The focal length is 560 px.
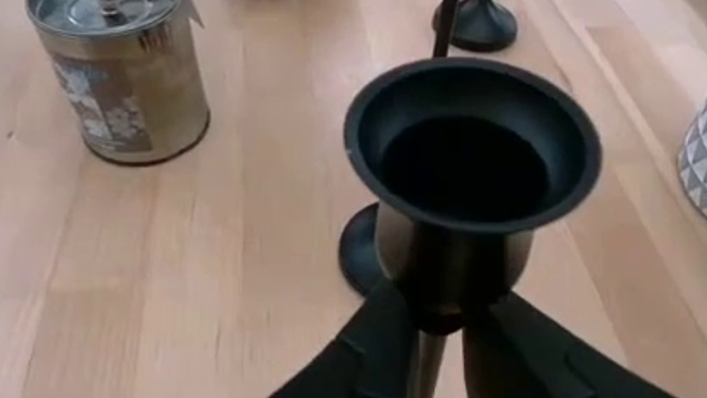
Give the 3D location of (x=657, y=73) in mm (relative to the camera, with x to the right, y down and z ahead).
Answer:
(242, -100, 428)

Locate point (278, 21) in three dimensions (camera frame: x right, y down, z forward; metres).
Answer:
(-0.058, -0.140, 0.447)

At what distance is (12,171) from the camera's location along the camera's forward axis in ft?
1.11

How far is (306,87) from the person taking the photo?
0.40 m

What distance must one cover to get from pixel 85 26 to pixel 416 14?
0.875 ft

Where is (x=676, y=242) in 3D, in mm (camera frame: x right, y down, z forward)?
(193, 26, 322)

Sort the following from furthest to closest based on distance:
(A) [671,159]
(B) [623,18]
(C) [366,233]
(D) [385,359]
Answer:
(B) [623,18]
(A) [671,159]
(C) [366,233]
(D) [385,359]

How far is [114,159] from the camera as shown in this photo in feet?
1.11

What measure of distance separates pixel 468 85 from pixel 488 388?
0.05 metres

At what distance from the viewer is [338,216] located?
32.4cm

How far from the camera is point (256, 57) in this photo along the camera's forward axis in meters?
0.42

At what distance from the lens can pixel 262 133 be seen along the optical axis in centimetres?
36.4

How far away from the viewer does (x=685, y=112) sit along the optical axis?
0.40 m

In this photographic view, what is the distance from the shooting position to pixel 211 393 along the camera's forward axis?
257mm

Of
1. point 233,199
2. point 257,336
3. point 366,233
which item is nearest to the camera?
point 257,336

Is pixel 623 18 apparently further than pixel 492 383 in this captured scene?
Yes

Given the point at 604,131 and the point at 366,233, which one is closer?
the point at 366,233

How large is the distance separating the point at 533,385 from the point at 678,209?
330 mm

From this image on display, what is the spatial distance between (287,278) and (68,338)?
105 mm

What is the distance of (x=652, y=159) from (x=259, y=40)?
11.61 inches

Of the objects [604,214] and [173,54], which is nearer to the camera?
[173,54]

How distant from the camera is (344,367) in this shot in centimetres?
6.7

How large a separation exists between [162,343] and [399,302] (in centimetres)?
21.4
